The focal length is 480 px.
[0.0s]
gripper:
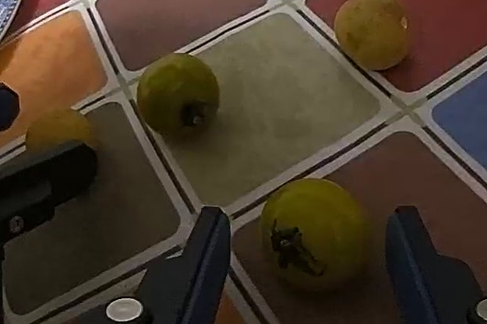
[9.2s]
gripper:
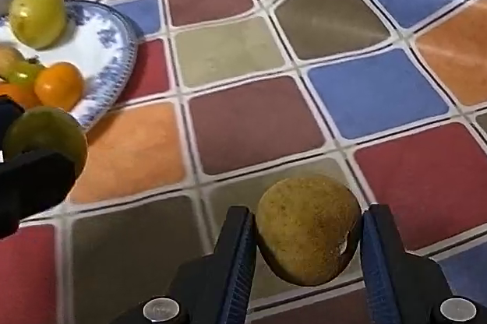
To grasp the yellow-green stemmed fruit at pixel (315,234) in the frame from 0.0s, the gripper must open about 1.0 inches.
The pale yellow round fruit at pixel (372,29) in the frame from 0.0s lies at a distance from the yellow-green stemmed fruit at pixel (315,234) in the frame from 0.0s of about 3.0 inches.
